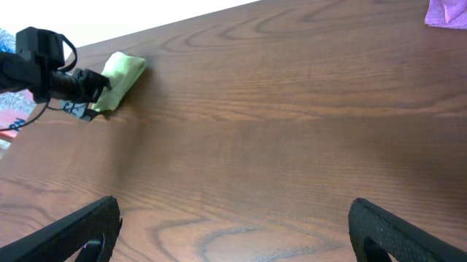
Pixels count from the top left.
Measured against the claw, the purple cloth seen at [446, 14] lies right.
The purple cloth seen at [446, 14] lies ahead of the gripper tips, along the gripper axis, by 0.312 metres.
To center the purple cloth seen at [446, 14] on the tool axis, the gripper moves 0.312 metres to the right and 0.082 metres up.
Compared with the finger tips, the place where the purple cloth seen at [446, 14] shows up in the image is higher.
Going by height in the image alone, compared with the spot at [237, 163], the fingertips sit lower.
